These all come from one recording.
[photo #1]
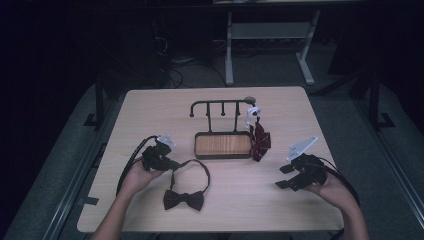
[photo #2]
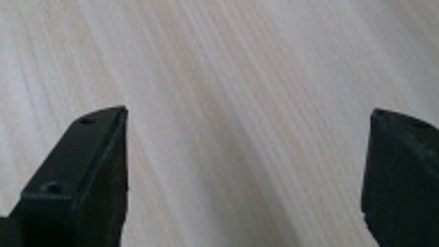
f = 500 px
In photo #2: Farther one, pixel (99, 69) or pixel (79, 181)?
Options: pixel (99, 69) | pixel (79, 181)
pixel (99, 69)
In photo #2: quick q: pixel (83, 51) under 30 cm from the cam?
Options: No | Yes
Yes
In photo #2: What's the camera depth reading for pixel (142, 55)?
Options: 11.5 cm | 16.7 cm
16.7 cm
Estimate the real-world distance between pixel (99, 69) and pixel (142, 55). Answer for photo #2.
1.5 cm
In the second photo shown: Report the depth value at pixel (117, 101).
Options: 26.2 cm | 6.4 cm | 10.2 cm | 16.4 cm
16.4 cm
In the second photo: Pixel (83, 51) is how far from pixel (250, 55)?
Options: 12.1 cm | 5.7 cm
5.7 cm
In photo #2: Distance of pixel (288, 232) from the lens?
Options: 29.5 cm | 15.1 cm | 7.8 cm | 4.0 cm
15.1 cm
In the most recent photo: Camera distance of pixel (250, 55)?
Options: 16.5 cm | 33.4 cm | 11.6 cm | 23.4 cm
16.5 cm
